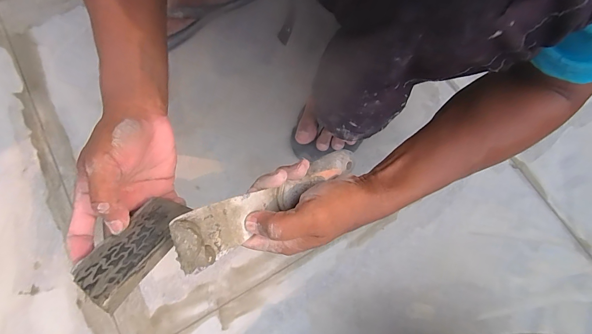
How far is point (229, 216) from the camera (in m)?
0.265
